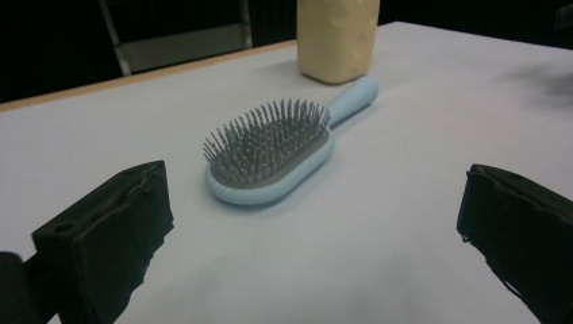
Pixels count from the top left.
Query: Compute the depth of the brush @ (269, 153) in camera coordinates. Use a full sentence.
Result: The distance between the camera and the brush @ (269, 153) comes out to 21.3 cm.
Query: What is the depth value of pixel (434, 296)? Use a full sentence.
Result: The z-distance from the camera to pixel (434, 296) is 15.6 cm.
Query: Along the viewing direction, how far away is pixel (73, 141)? Use a full sentence.
Result: From the viewpoint of this photo, pixel (73, 141) is 28.7 cm away.
